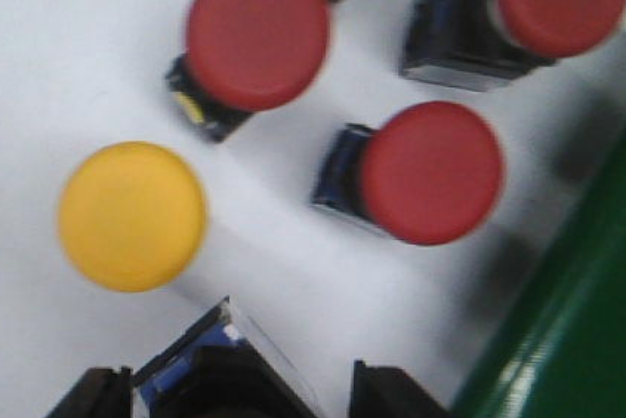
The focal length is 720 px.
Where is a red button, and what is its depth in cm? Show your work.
Position in the image: (259, 17)
Edge pixels: (187, 34), (327, 34)
Size in the image = 327 − 187 = 140 px
Real size ≈ 3.6 cm
Depth = focal length × real size ÷ size in the image = 720 × 3.6 ÷ 140 = 18.5 cm
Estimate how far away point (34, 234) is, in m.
0.255
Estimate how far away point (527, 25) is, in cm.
19.4
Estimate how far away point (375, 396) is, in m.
0.116
